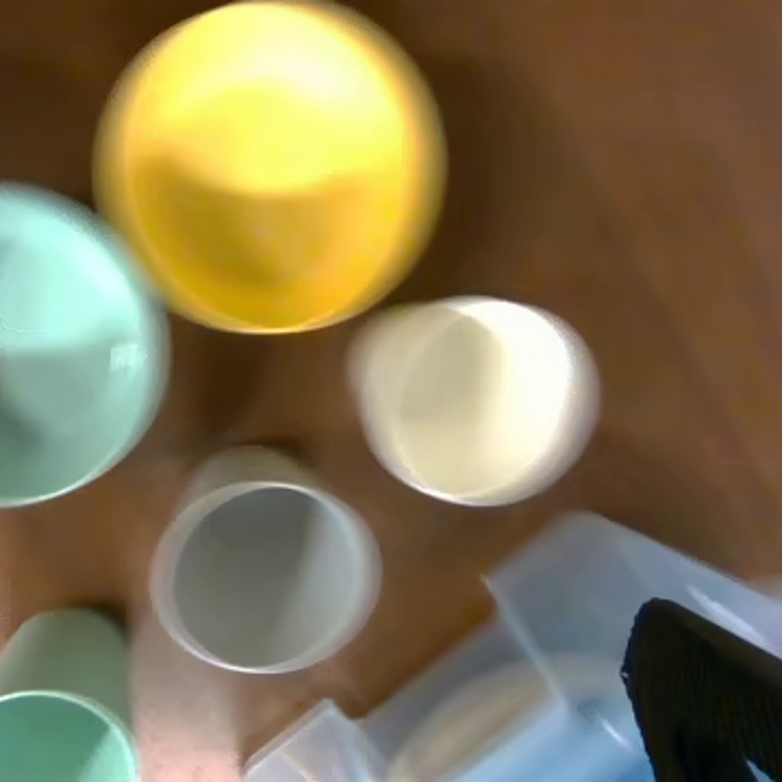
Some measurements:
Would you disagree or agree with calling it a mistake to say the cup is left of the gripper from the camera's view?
Agree
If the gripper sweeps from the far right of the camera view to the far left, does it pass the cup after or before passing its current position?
Before
